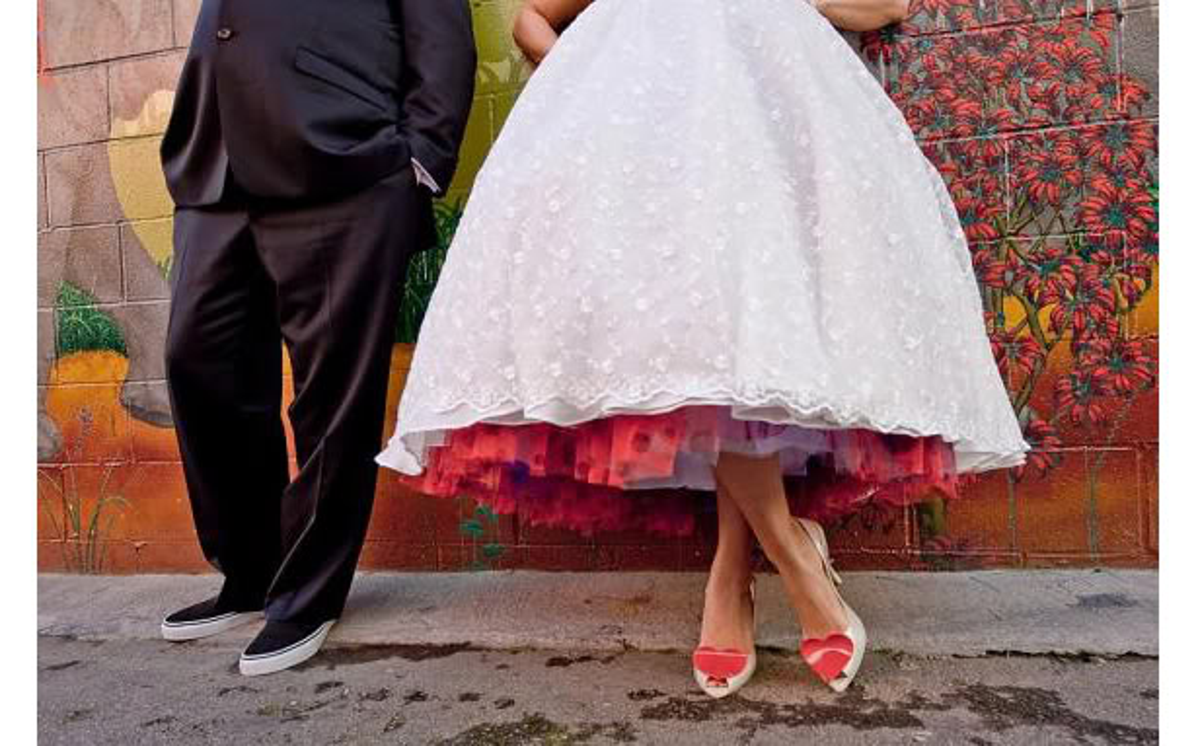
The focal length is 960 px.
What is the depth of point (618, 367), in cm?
123.7
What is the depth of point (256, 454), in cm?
183.8
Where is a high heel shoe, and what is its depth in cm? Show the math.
Position in the image: (834, 645)
Endpoints: (813, 521), (842, 690)
Span in pixels = √((842 − 813)² + (690 − 521)²) = 171 px
True span ≈ 25.0 cm
Depth = focal length × true span / span in pixels = 960 × 25.0 / 171 = 140.4 cm
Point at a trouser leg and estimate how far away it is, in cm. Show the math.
Position in the image: (228, 396)
Endpoints: (213, 209), (248, 602)
Span in pixels = √((248 − 213)² + (602 − 209)²) = 395 px
True span ≈ 74.0 cm
Depth = focal length × true span / span in pixels = 960 × 74.0 / 395 = 179.8 cm
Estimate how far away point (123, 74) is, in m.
2.284
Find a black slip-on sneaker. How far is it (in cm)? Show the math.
Position in the image: (205, 620)
Endpoints: (162, 628), (262, 610)
Span in pixels = √((262 − 162)² + (628 − 610)²) = 102 px
True span ≈ 19.1 cm
Depth = focal length × true span / span in pixels = 960 × 19.1 / 102 = 179.8 cm
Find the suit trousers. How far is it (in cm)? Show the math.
Position in the image: (334, 382)
Endpoints: (267, 616), (302, 207)
Span in pixels = √((302 − 267)² + (616 − 207)²) = 410 px
True span ≈ 73.9 cm
Depth = focal length × true span / span in pixels = 960 × 73.9 / 410 = 173.0 cm
